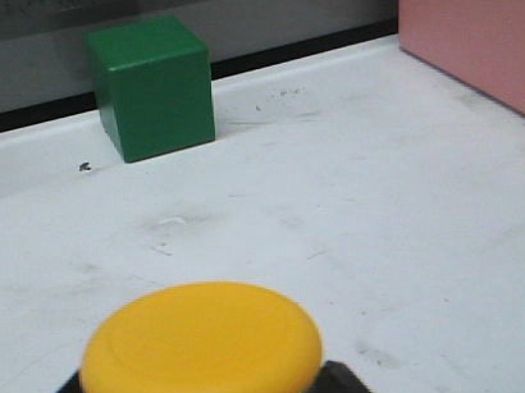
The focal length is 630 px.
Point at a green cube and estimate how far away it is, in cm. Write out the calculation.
Location: (150, 65)
Edge pixels: (141, 22), (168, 152)
Apparent span = sqrt((168 - 141)^2 + (152 - 22)^2) = 133 px
Real span: about 6.5 cm
Distance from the camera = focal length * real span / apparent span = 630 * 6.5 / 133 = 30.8 cm
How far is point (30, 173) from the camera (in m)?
0.307
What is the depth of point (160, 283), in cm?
23.9
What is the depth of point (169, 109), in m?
0.298
